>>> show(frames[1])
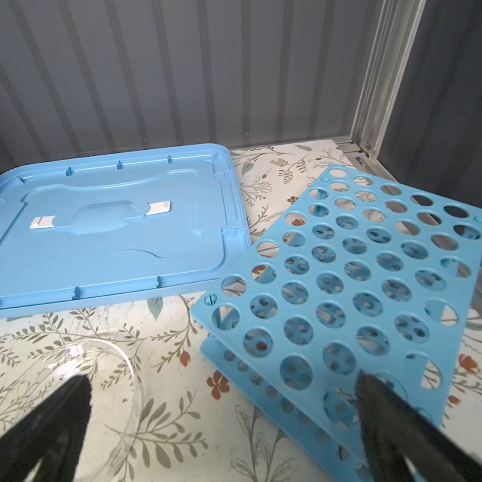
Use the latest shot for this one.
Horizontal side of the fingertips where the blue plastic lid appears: left
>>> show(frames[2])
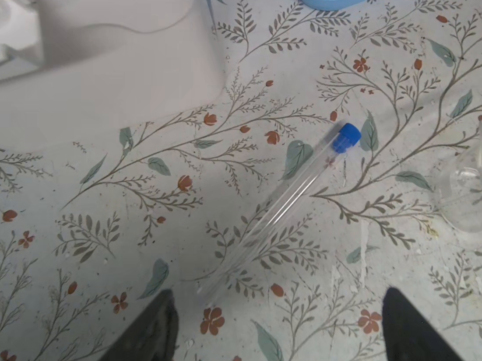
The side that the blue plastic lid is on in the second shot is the right.
